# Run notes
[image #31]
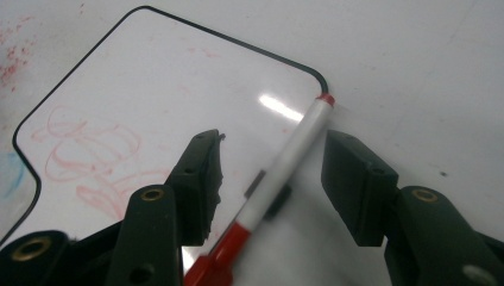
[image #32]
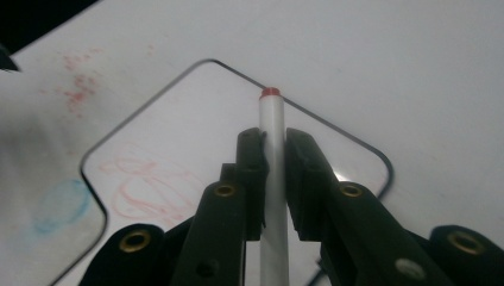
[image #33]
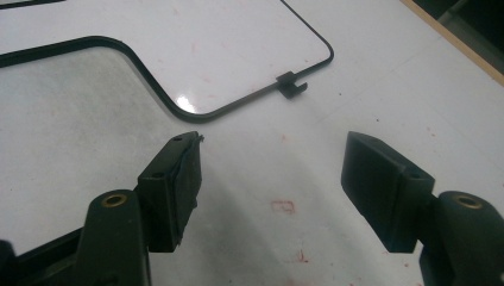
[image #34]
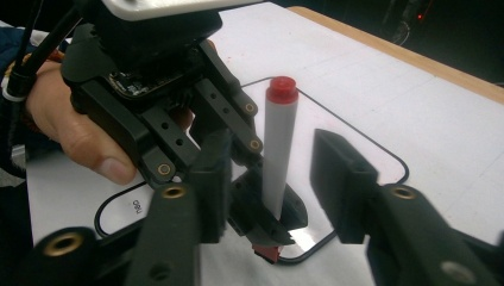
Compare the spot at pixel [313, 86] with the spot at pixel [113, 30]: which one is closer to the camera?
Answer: spot at pixel [113, 30]
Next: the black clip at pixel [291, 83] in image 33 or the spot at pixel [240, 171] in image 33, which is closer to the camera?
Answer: spot at pixel [240, 171] in image 33
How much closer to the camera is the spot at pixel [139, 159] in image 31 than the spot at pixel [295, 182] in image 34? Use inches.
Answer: 2.3
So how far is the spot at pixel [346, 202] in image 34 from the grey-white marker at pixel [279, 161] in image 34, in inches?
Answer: 1.3
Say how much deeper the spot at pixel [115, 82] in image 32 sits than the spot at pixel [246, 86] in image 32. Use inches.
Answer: 2.0
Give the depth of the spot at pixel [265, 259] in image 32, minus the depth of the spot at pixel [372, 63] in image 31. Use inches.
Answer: -2.4
